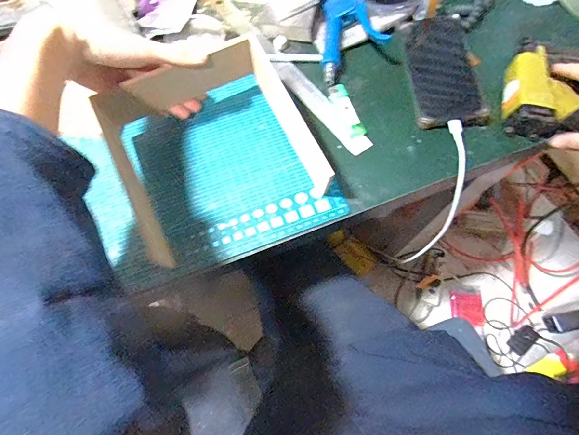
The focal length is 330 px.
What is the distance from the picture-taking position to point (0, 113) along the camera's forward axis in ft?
0.659

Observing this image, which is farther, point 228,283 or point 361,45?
point 228,283

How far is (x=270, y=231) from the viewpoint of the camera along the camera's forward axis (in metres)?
0.359

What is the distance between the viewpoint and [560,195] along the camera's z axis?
43.31 inches

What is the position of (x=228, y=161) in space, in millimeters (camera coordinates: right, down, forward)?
(-73, -66, 395)

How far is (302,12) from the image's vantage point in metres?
0.438

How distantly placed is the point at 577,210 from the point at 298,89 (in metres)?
1.079

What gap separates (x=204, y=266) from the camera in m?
0.344

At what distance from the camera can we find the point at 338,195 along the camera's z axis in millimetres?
373

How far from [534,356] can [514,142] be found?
914mm

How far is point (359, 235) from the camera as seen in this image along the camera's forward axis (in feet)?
3.436

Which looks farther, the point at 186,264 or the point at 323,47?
the point at 323,47

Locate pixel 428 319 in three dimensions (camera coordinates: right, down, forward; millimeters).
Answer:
(436, 317, 1043)

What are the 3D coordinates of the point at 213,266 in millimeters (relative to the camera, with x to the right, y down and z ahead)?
(-78, 50, 345)

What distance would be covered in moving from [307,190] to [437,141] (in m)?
0.170

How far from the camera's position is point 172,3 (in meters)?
0.491

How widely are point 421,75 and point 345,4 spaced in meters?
0.139

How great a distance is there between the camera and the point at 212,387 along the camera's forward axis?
0.467 meters

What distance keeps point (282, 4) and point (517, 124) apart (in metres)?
0.332

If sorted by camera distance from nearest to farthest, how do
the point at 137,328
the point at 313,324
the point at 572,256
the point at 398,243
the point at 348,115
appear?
the point at 348,115, the point at 137,328, the point at 313,324, the point at 398,243, the point at 572,256

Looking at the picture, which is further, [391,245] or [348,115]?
[391,245]

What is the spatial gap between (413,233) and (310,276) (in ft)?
1.711

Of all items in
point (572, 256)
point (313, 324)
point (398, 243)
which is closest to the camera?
point (313, 324)
